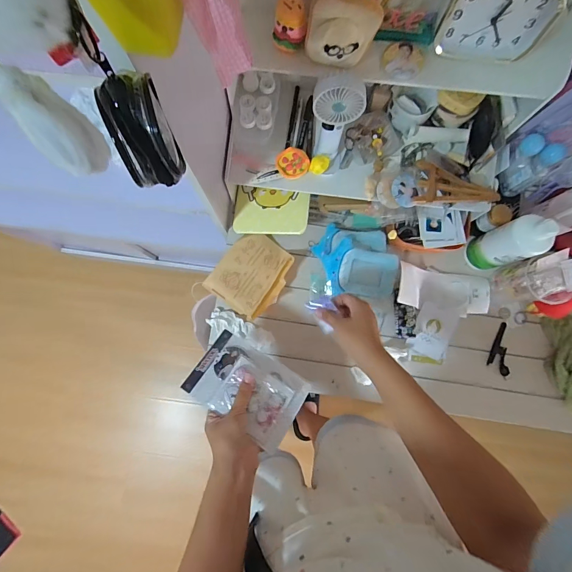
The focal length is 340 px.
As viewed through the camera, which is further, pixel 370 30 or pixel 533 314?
pixel 533 314

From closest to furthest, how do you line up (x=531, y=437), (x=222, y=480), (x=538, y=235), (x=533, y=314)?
(x=222, y=480) → (x=538, y=235) → (x=533, y=314) → (x=531, y=437)

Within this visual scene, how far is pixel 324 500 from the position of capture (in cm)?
45.1

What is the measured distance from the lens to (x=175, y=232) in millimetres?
1279

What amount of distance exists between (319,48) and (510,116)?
332 mm

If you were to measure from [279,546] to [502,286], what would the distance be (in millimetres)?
567

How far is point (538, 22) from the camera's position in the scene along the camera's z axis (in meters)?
0.433

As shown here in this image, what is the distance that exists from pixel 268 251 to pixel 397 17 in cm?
42.1

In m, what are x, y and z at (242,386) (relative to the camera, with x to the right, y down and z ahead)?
(-0.066, 0.148, 0.508)

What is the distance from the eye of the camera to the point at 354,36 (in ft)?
1.389

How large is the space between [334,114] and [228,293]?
371mm

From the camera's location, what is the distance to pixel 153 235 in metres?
1.275

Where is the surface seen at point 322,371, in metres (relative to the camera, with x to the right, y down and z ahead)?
(0.070, 0.166, 0.673)

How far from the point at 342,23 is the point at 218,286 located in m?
0.461

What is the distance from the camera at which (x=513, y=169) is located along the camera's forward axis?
0.636 m

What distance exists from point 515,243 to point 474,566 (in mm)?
460

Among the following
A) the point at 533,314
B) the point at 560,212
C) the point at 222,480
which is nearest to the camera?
the point at 222,480

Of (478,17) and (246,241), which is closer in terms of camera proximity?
(478,17)

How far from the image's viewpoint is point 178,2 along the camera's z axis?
210 mm

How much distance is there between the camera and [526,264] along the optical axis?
1.935 feet

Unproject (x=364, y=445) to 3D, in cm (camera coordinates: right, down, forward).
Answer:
(12.9, 26.3, 57.7)

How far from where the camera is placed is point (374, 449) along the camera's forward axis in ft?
1.850

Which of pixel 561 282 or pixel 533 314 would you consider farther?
pixel 533 314
